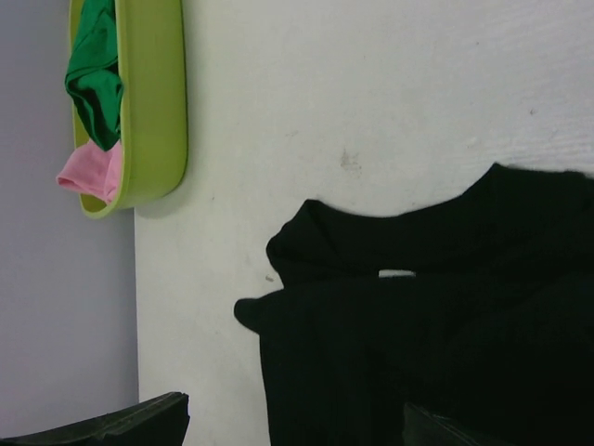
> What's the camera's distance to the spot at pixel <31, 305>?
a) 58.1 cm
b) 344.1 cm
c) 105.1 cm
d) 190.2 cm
a
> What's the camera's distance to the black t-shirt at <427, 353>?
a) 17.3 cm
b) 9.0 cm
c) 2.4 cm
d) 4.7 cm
a
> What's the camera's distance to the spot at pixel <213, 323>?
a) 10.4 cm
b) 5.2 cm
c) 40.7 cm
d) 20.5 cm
c
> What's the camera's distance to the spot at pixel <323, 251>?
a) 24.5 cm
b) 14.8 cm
a
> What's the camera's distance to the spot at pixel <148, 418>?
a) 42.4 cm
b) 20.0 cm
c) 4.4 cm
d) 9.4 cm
d
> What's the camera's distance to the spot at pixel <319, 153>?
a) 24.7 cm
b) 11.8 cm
a
